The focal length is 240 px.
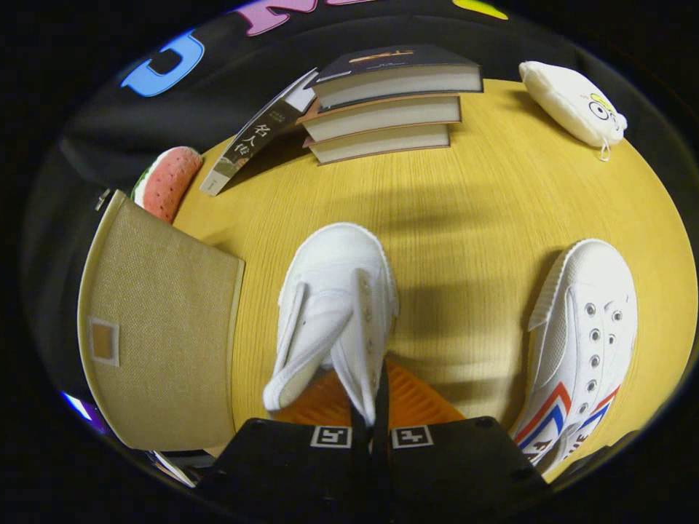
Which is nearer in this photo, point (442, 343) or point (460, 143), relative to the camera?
point (442, 343)

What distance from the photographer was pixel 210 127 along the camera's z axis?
1.727 feet

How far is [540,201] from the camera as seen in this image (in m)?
0.16

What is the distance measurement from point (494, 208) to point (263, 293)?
247mm

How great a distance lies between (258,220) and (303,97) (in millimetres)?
194

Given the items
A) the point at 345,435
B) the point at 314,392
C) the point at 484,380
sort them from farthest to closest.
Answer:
1. the point at 484,380
2. the point at 314,392
3. the point at 345,435

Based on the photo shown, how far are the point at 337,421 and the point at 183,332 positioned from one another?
7.06 inches

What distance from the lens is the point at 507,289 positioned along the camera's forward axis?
148 mm

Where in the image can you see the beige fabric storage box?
(162, 327)

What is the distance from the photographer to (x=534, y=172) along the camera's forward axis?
0.17 m

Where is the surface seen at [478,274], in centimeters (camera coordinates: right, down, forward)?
(9.8, 1.0, 16.3)

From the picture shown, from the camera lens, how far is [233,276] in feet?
0.82

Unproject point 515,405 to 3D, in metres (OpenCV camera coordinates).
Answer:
(0.114, 0.116, 0.107)

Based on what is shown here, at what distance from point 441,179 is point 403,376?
0.21 metres

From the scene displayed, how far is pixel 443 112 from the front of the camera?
186mm

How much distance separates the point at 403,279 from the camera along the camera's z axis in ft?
0.61

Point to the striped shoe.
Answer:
(581,342)

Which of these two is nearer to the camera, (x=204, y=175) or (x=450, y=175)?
(x=450, y=175)

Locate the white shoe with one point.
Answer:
(336, 314)

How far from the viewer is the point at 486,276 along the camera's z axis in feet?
0.53

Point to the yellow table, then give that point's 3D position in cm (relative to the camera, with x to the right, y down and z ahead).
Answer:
(475, 211), at (11.0, -5.3, 18.6)
